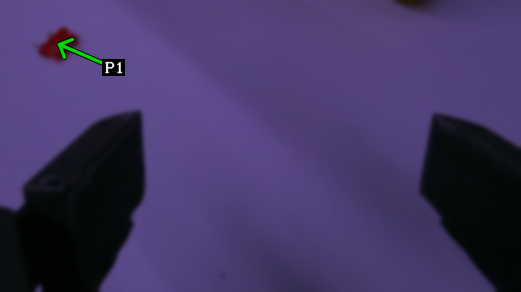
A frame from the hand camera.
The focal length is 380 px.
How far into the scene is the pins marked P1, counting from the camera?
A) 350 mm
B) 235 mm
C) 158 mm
B
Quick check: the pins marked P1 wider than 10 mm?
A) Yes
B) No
A
